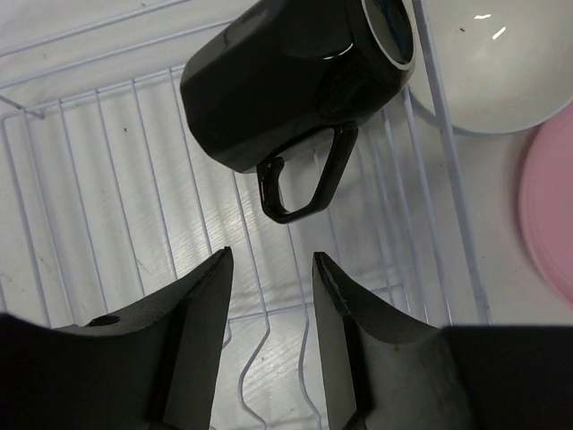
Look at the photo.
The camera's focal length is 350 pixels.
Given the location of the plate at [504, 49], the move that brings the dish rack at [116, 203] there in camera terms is 292 mm to the right, 107 mm up and 42 mm back.
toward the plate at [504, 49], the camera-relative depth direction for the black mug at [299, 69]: farther
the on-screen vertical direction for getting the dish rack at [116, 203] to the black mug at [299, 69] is up
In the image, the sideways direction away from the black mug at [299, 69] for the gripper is left.
